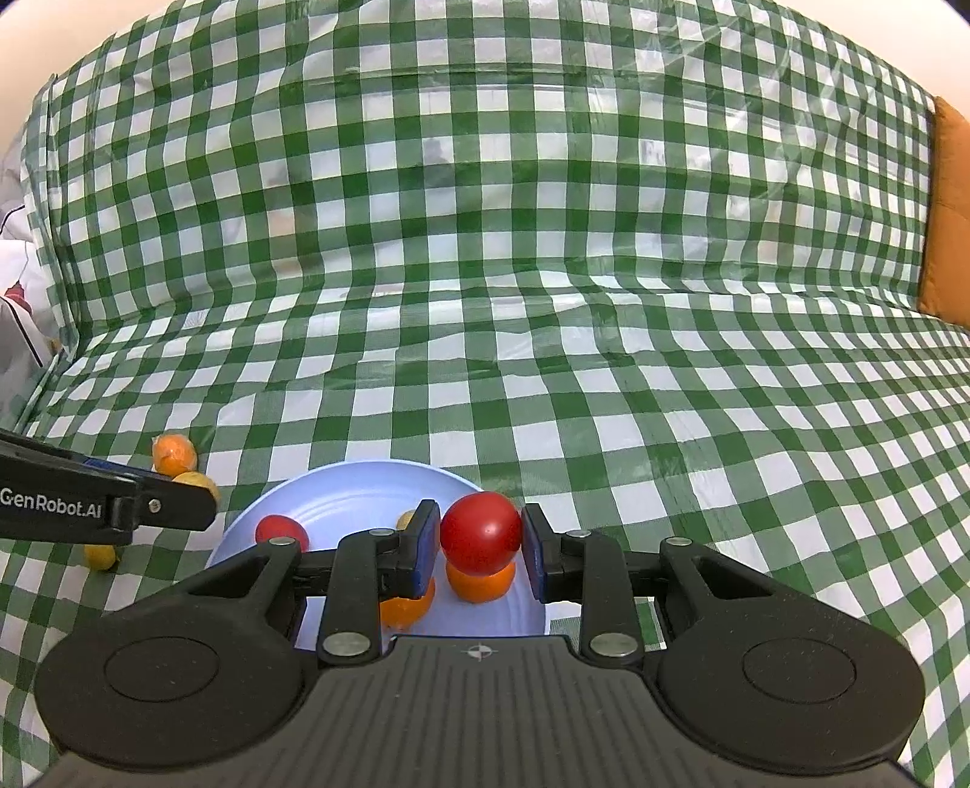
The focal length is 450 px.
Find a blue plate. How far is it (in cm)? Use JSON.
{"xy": [338, 499], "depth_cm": 28.1}
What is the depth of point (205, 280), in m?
0.46
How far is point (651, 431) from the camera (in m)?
0.33
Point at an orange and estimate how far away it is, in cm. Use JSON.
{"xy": [476, 589], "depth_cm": 22.2}
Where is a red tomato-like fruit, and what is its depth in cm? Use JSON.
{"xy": [483, 524], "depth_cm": 13.2}
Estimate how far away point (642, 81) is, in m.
0.39
